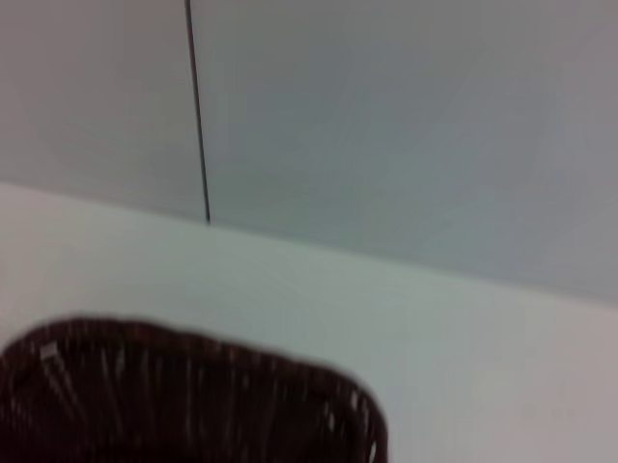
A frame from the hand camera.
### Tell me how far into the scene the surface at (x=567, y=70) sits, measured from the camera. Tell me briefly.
Around 14.1 in.

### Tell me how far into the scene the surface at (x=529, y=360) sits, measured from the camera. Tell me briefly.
Around 18.6 in.

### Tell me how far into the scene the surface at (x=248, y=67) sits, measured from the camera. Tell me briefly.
Around 15.9 in.

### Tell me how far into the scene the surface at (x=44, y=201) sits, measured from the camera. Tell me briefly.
Around 21.9 in.

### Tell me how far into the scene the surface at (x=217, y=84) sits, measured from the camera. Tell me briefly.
Around 16.5 in.

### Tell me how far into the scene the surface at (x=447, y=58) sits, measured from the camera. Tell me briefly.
Around 14.5 in.

